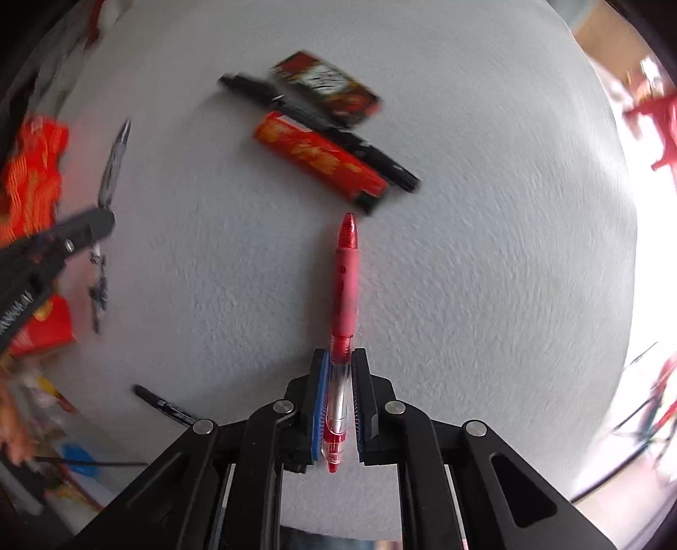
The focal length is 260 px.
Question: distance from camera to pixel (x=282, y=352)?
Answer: 13.1 cm

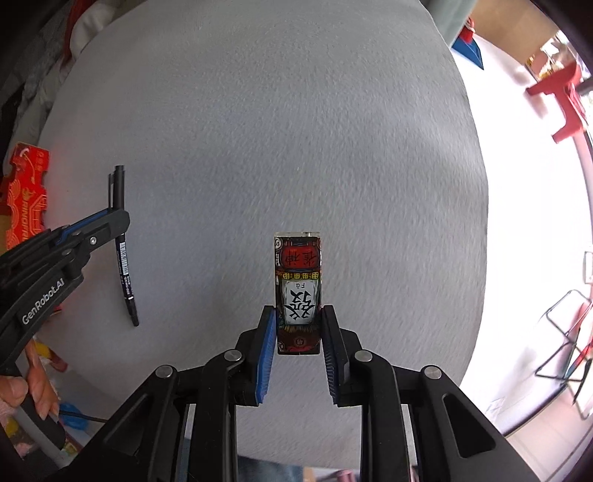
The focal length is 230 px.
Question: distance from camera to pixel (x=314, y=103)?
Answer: 15.8 cm

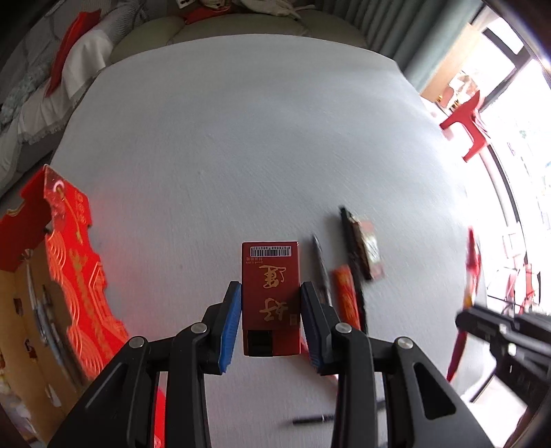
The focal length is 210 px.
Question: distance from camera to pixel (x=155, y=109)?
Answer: 24.5 cm

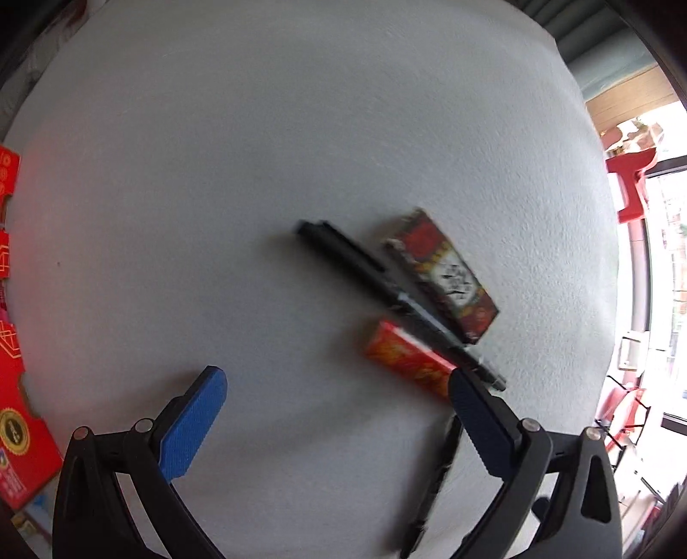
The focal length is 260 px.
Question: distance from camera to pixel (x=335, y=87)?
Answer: 10.6 cm

